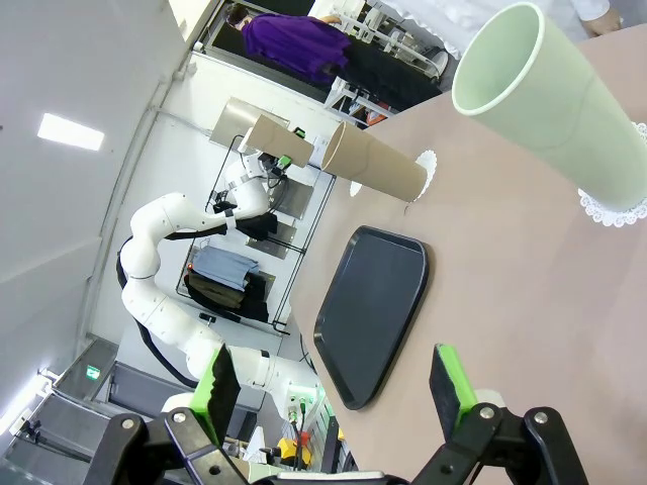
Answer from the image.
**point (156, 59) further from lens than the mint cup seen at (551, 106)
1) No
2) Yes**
2

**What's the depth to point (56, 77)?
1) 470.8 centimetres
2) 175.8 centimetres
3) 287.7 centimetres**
2

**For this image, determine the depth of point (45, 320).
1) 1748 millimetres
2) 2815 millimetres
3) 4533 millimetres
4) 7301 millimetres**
2

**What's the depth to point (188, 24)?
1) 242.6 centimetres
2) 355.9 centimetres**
2

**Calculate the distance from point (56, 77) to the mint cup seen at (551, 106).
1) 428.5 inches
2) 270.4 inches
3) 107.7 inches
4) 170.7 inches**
3

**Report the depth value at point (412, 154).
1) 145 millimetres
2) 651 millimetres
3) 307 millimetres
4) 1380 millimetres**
2

